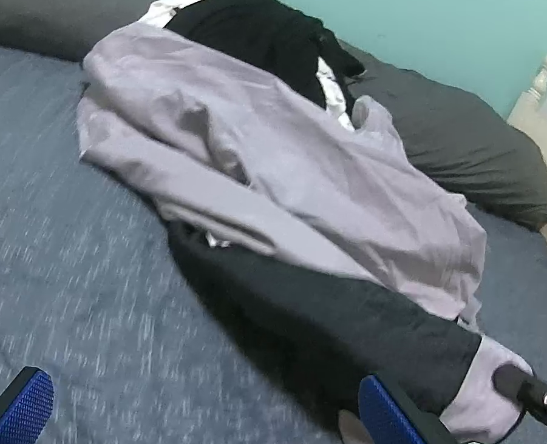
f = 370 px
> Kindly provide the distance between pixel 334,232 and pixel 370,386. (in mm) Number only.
275
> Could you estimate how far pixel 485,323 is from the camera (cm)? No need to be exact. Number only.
52
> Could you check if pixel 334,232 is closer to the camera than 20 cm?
No
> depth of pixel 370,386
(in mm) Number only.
103
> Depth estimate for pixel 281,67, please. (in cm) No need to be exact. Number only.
51
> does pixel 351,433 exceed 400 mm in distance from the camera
No
